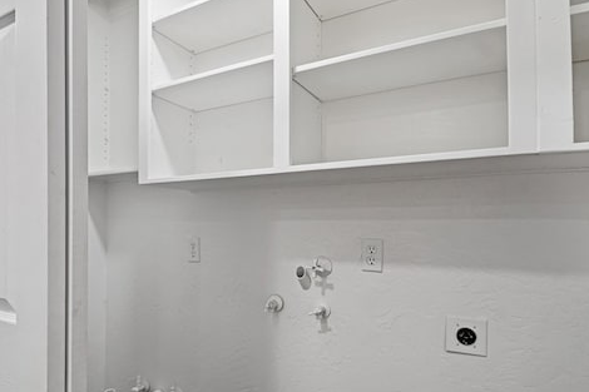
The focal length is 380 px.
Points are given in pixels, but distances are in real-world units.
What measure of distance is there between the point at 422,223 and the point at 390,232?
12 cm

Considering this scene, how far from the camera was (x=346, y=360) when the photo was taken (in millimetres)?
1476

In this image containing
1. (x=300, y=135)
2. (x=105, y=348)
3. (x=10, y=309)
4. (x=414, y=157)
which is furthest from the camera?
(x=105, y=348)

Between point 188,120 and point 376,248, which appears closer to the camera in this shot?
point 376,248

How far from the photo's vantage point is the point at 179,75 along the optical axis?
1.75 m

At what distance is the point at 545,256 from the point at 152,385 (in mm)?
1833

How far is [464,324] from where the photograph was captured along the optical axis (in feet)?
4.31

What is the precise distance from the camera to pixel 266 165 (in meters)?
1.69

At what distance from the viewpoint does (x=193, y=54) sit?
1843 millimetres

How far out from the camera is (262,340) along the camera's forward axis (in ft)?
5.40

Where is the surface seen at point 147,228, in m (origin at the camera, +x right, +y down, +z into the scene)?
(-0.79, 0.18, 1.98)

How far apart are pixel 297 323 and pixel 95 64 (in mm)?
1802

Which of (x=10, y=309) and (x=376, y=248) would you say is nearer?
(x=10, y=309)

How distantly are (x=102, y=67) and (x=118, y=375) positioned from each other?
175 cm

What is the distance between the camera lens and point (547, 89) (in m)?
0.98

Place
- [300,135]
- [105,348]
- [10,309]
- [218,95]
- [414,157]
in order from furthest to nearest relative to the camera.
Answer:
[105,348] → [218,95] → [300,135] → [414,157] → [10,309]

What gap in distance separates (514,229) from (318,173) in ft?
2.12

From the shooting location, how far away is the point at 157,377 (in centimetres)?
187

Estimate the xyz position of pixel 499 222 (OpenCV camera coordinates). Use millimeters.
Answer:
(659, 90, 1302)

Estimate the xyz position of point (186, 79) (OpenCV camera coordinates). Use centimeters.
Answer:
(-43, -46, 150)

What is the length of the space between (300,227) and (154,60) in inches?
36.8

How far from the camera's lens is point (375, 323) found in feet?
4.73

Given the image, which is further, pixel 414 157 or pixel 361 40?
pixel 361 40
